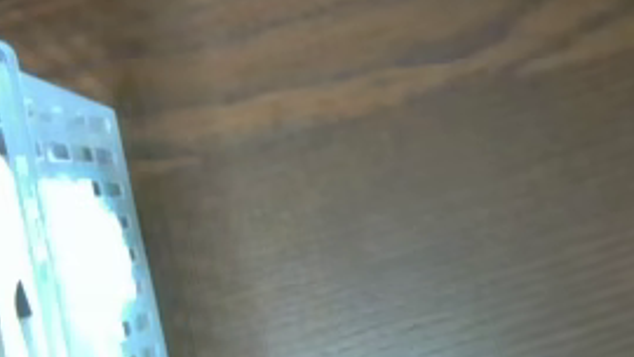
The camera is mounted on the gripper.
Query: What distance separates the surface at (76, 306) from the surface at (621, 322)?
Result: About 22 cm
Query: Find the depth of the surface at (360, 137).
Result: About 33 cm
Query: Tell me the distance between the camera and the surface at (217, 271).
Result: About 34 cm
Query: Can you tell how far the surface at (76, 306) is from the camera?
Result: About 32 cm
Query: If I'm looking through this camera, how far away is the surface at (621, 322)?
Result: About 30 cm
